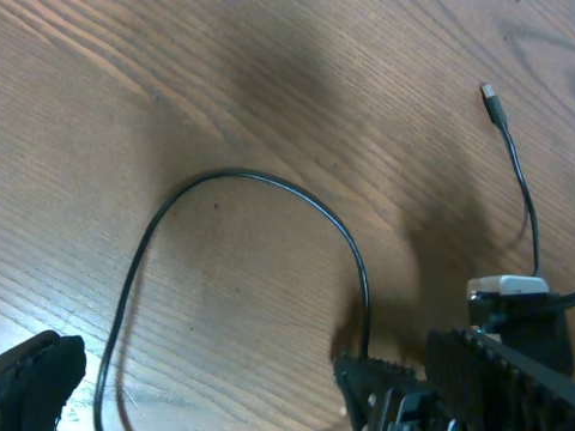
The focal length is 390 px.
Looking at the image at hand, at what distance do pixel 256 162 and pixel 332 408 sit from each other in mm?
200

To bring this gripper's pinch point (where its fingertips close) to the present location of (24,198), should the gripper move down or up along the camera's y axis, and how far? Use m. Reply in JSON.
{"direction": "up", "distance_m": 0.045}

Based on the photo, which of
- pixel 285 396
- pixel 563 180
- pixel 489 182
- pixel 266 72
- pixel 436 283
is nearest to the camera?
pixel 285 396

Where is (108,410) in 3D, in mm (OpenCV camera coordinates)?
(-120, 130, 249)

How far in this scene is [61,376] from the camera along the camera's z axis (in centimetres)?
8.7

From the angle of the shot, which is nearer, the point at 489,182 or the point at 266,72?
the point at 266,72

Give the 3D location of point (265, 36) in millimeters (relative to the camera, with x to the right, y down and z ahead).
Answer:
(-19, -147, 317)

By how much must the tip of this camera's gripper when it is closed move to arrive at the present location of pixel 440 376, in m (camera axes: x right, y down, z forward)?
(0.045, 0.005, 0.001)

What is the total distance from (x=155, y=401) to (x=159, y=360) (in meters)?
0.027

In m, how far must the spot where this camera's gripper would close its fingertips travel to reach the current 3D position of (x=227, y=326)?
0.196

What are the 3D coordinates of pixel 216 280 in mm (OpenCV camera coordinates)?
(-53, 48, 283)

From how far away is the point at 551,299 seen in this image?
0.743 feet

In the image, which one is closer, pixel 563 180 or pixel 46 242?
pixel 46 242

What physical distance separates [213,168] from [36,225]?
0.419 feet

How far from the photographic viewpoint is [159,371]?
26.3cm

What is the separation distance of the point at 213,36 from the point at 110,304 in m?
0.217

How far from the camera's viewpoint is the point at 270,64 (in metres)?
0.316

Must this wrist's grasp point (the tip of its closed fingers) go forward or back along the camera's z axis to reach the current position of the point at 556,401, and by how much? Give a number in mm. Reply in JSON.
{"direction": "back", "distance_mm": 28}

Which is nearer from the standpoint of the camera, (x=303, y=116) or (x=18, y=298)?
(x=18, y=298)

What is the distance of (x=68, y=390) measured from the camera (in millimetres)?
92

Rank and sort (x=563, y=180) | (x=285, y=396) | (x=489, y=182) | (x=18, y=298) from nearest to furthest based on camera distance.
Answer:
1. (x=18, y=298)
2. (x=285, y=396)
3. (x=489, y=182)
4. (x=563, y=180)

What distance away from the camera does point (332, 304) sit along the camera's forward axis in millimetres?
312

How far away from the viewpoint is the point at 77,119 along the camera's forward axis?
26.1cm

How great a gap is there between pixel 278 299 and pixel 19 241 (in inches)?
7.25

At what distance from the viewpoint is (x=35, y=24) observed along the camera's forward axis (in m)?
0.258

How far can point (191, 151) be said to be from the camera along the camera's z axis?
28.6 centimetres

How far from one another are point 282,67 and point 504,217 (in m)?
0.250
